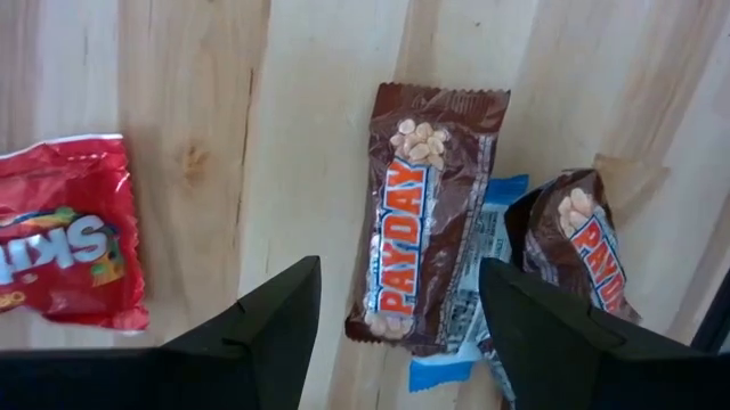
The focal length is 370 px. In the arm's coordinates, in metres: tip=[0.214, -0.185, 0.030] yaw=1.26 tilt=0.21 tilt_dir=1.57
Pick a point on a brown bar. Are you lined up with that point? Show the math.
Brown bar: at (426, 216)
Spot straight below the gripper: (385, 246)
Error right in the image ≈ 0.013 m
Error up in the image ≈ 0.012 m
Image right, in the arm's axes = (cos(yaw), sin(yaw)) = (cos(1.26), sin(1.26)) = (0.306, 0.952)
Image up, in the arm's axes = (-sin(yaw), cos(yaw)) = (-0.952, 0.306)
Move = error right * image right + error up * image up = 0.013 * (0.306, 0.952) + 0.012 * (-0.952, 0.306) = (-0.007, 0.016) m
Target = tip + move = (0.214, -0.185) + (-0.007, 0.016) = (0.207, -0.169) m
Distance to move = sqrt((-0.007)^2 + 0.016^2) = 0.017 m
Lined up (within 0.02 m)? 0.017 < 0.02, so yes
